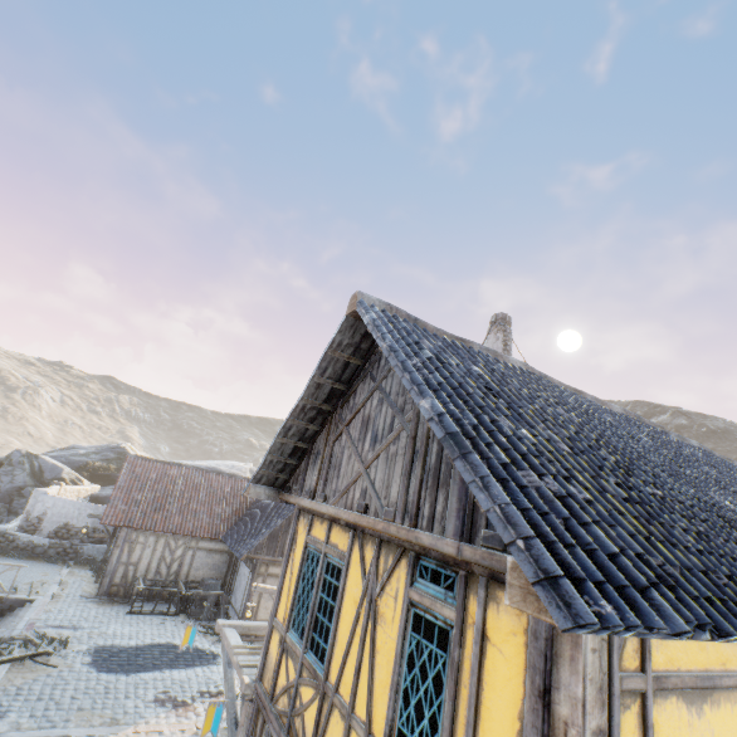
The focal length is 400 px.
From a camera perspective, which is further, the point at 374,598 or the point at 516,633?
the point at 374,598

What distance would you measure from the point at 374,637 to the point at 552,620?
3.20 meters

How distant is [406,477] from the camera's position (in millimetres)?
4442

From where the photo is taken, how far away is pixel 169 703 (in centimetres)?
1115

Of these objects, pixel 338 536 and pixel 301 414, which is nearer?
pixel 338 536

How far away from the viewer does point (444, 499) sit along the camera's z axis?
3.87 metres

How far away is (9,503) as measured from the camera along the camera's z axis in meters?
27.8

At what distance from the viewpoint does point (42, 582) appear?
17991 millimetres

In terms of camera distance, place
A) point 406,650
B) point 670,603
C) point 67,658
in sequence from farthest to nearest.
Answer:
point 67,658, point 406,650, point 670,603

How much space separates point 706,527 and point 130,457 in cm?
2384

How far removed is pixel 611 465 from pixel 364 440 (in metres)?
2.98

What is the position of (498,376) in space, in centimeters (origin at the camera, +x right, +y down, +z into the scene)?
(179, 12, 555)

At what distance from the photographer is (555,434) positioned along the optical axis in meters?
4.46

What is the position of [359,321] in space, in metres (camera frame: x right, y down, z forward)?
(-0.14, -0.69, 5.97)

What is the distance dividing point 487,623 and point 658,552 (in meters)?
1.41

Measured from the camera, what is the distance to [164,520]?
769 inches

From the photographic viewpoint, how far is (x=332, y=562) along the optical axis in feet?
19.3

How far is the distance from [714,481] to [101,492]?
128 feet

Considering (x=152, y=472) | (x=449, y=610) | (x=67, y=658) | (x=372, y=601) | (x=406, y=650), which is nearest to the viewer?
(x=449, y=610)

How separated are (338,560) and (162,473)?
63.1 feet

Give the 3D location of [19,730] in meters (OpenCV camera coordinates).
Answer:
(-7.74, 8.03, 9.03)

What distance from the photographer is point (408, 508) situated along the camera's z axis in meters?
4.32

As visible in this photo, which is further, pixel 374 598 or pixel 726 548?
pixel 374 598
